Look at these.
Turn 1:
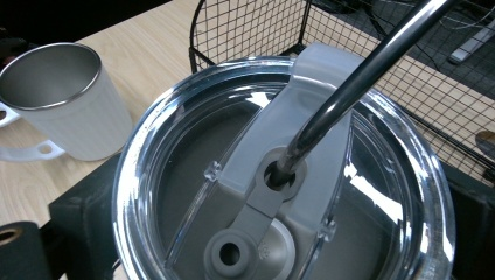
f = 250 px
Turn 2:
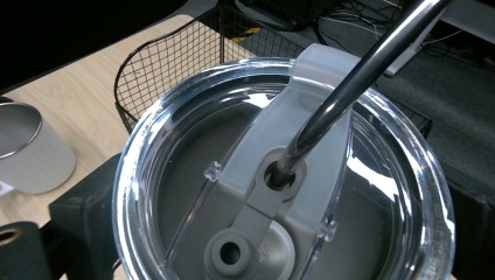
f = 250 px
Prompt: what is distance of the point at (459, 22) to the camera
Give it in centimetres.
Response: 149.0

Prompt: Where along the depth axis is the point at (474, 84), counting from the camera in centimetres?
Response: 159.7

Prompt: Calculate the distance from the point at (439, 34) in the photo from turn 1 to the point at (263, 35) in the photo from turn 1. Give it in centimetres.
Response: 158.1

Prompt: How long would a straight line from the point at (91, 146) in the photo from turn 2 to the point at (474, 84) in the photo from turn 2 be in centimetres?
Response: 210.0

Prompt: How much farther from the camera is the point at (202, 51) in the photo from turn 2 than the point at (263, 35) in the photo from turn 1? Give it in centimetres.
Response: 13.0

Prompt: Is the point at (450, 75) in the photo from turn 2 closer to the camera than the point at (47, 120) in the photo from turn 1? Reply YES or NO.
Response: NO

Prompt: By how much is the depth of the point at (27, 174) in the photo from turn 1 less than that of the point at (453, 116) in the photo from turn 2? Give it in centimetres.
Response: 113.7

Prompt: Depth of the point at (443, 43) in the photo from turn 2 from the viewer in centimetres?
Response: 181.1

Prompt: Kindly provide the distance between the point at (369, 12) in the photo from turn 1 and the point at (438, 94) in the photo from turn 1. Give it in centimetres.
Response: 151.1

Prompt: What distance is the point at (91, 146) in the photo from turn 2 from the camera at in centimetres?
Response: 40.4

